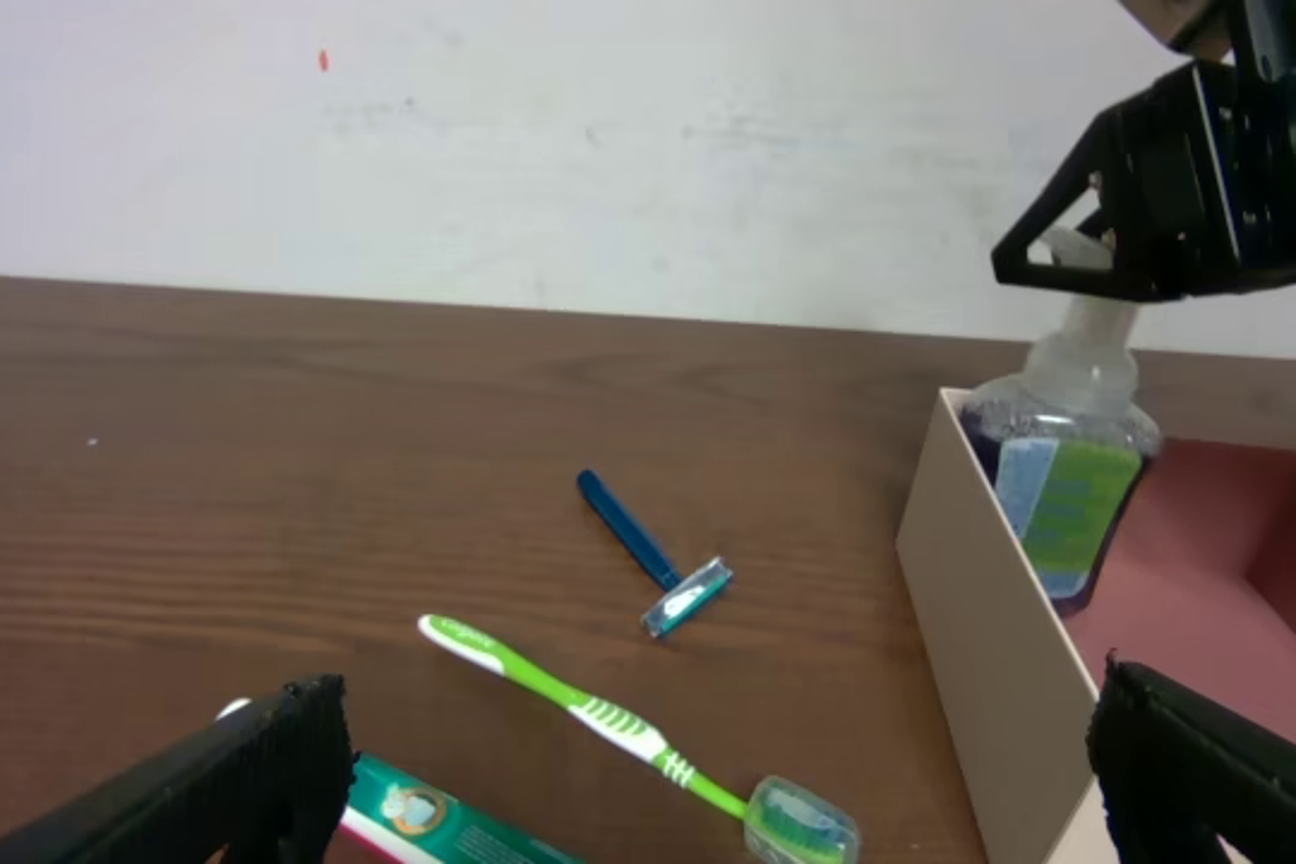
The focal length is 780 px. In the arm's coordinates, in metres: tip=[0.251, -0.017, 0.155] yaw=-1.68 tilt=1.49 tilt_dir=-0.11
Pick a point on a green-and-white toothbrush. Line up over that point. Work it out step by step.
Green-and-white toothbrush: pixel (800, 829)
Where the gripper would land: below the image
Offset right in the image ≈ 0.048 m
Offset up in the image ≈ 0.080 m
Image right, in the arm's axes = (cos(yaw), sin(yaw)) = (cos(-1.68), sin(-1.68)) = (-0.109, -0.994)
Image up, in the arm's axes = (-sin(yaw), cos(yaw)) = (0.994, -0.109)
Move = offset right × image right + offset up × image up = 0.048 × (-0.109, -0.994) + 0.080 × (0.994, -0.109) = (0.074, -0.056) m
Target = tip + move = (0.251, -0.017) + (0.074, -0.056) = (0.325, -0.073) m
Distance to move = √(0.074² + (-0.056)²) = 0.093 m
Lined up already (within 0.02 m)? 0.093 ≥ 0.02, so no
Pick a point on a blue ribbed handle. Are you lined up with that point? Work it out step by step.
Blue ribbed handle: pixel (622, 524)
Where the gripper would land: below the image
Offset right in the image ≈ -0.023 m
Offset up in the image ≈ 0.237 m
Image right, in the arm's axes = (cos(yaw), sin(yaw)) = (cos(-1.68), sin(-1.68)) = (-0.109, -0.994)
Image up, in the arm's axes = (-sin(yaw), cos(yaw)) = (0.994, -0.109)
Move = offset right × image right + offset up × image up = -0.023 × (-0.109, -0.994) + 0.237 × (0.994, -0.109) = (0.238, -0.003) m
Target = tip + move = (0.251, -0.017) + (0.238, -0.003) = (0.489, -0.020) m
Distance to move = √(0.238² + (-0.003)²) = 0.238 m
Lined up (within 0.02 m)? 0.238 ≥ 0.02, so no
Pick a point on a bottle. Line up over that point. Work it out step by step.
Bottle: pixel (1066, 440)
Where the gripper would land: below the image
Offset right in the image ≈ 0.149 m
Offset up in the image ≈ 0.198 m
Image right, in the arm's axes = (cos(yaw), sin(yaw)) = (cos(-1.68), sin(-1.68)) = (-0.109, -0.994)
Image up, in the arm's axes = (-sin(yaw), cos(yaw)) = (0.994, -0.109)
Move = offset right × image right + offset up × image up = 0.149 × (-0.109, -0.994) + 0.198 × (0.994, -0.109) = (0.181, -0.170) m
Target = tip + move = (0.251, -0.017) + (0.181, -0.170) = (0.432, -0.187) m
Distance to move = √(0.181² + (-0.170)²) = 0.248 m
Lined up already (within 0.02 m)? 0.248 ≥ 0.02, so no
